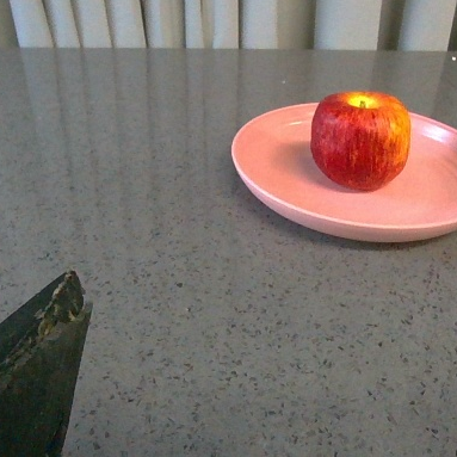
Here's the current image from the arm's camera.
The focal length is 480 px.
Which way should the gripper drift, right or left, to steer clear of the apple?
left
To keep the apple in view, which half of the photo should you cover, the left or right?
left
